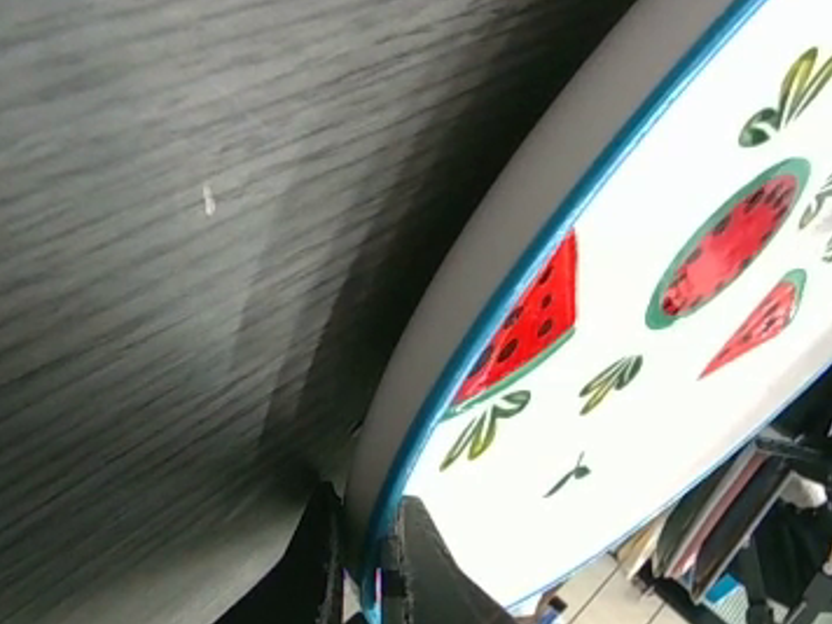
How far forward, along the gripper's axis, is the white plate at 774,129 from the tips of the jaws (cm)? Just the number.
4.2

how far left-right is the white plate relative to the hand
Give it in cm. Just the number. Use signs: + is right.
6.5

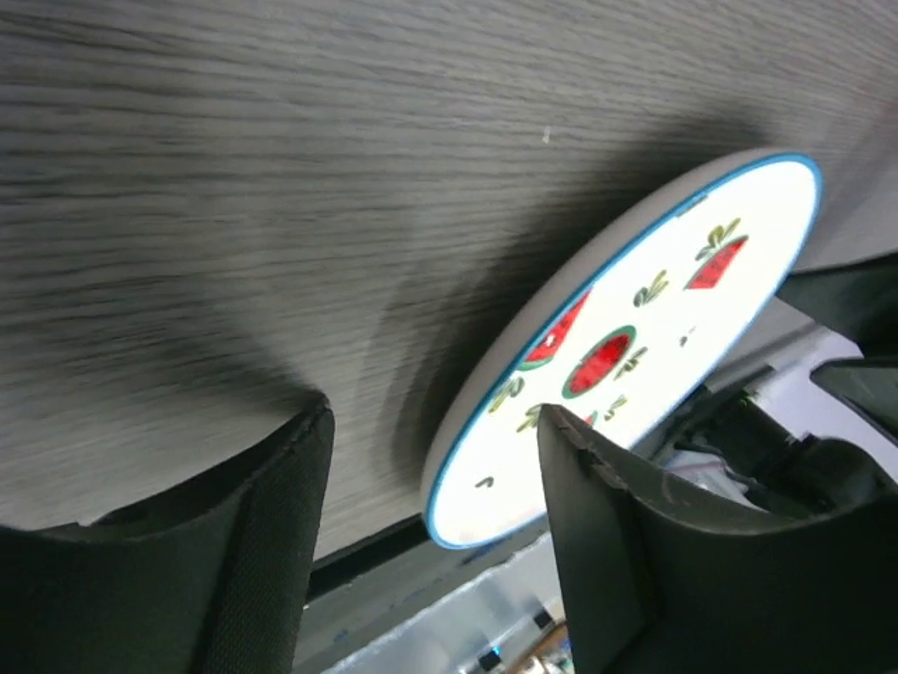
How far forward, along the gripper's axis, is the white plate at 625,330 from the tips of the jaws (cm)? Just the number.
6.6

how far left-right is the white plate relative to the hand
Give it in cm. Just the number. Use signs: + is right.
7.6

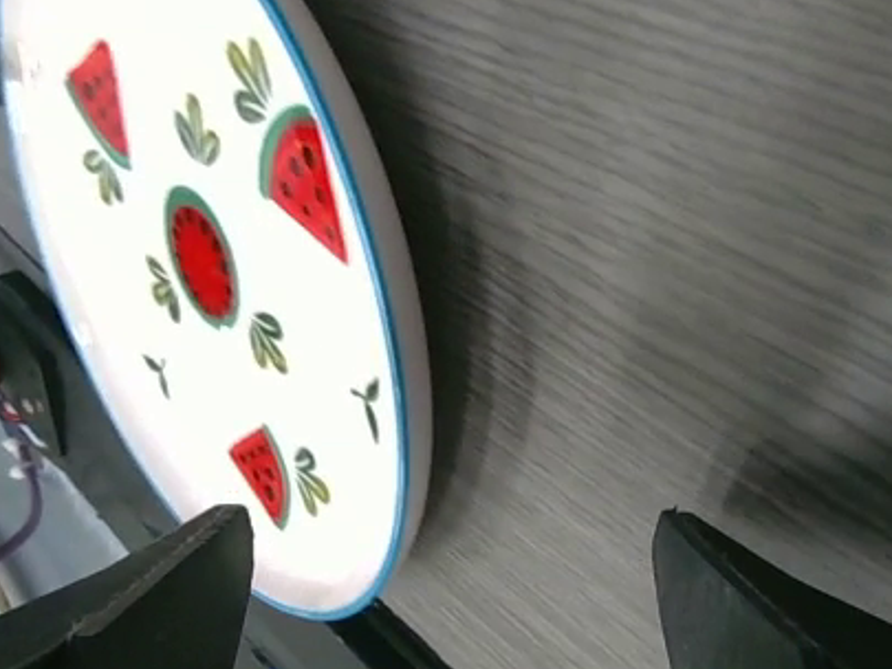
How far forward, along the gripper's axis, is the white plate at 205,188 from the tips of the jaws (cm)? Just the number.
11.2

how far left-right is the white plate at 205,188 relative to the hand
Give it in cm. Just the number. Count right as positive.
-6.7

